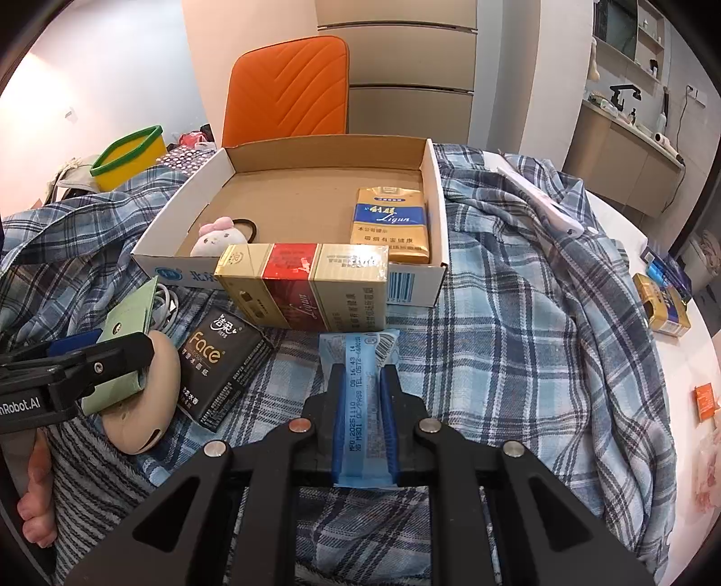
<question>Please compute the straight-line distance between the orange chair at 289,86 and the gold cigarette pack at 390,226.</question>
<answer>approximately 50.8 centimeters</answer>
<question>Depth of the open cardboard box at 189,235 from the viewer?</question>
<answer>approximately 23.5 centimeters</answer>
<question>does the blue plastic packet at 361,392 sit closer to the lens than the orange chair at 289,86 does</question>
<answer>yes</answer>
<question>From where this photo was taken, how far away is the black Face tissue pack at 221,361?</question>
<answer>approximately 13.5 centimeters</answer>
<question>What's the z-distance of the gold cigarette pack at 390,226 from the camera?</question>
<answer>approximately 19.2 centimeters</answer>
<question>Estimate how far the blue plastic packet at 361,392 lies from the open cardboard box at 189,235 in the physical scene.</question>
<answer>approximately 23.6 centimeters</answer>
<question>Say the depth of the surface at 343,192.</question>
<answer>approximately 25.3 centimeters</answer>
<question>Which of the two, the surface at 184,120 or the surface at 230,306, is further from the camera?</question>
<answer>the surface at 184,120</answer>
